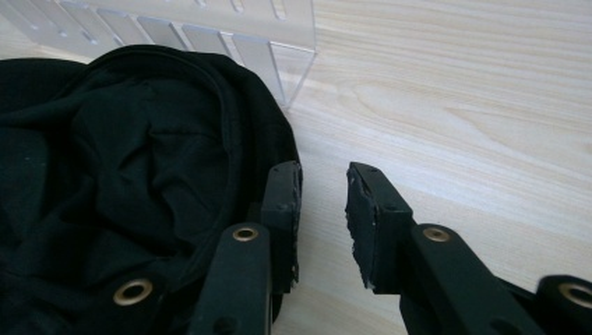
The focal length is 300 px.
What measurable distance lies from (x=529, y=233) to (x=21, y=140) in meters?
0.318

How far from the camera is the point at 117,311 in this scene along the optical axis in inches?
2.08

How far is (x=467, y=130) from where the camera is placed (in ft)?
0.695

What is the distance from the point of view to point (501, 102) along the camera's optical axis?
0.217 m

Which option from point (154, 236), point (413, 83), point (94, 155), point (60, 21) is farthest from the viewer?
point (60, 21)

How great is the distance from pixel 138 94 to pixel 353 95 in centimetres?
15.1

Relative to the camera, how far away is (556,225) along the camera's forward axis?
0.586ft

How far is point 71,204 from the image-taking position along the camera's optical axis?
0.557ft

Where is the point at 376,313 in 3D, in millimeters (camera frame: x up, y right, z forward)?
(-84, 46, 173)

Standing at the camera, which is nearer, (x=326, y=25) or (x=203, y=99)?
(x=203, y=99)

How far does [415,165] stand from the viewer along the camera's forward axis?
0.207 m

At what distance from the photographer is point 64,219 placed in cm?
15.9

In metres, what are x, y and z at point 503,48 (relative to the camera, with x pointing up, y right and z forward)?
(0.093, 0.163, 0.236)

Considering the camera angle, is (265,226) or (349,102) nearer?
(265,226)

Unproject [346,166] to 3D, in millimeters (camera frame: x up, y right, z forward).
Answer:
(0, 36, 214)

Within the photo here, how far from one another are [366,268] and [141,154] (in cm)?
13.6

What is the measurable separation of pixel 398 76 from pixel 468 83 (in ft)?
0.167

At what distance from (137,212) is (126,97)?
0.242 feet

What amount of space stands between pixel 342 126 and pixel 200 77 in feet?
0.351

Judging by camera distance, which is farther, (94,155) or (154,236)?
(94,155)

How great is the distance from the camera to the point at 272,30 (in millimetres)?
258

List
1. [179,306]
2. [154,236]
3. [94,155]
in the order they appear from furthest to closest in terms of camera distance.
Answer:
[94,155], [154,236], [179,306]

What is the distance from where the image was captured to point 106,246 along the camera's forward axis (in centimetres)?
16.1
